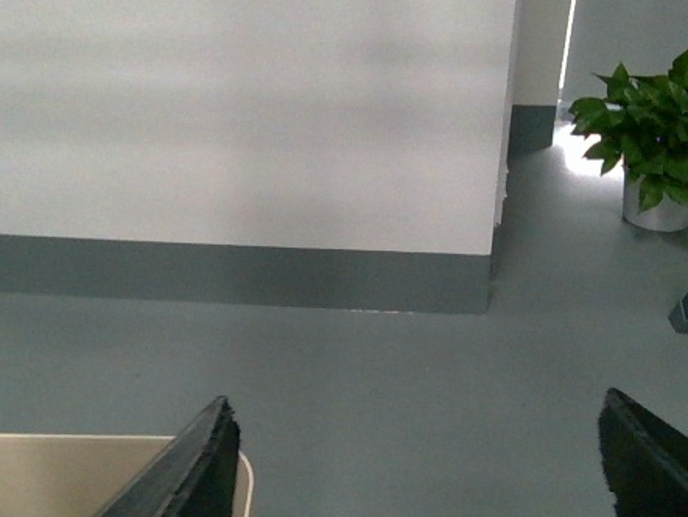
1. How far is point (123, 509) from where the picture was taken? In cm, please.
7 centimeters
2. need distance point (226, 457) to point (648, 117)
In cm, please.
132 centimeters
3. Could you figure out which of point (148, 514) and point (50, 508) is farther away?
point (50, 508)
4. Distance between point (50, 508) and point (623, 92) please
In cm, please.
126 centimeters
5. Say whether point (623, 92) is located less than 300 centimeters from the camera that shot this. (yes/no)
yes
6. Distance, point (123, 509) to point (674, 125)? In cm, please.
136 centimeters
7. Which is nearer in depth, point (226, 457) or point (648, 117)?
point (226, 457)
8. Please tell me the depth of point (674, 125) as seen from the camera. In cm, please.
121 centimeters
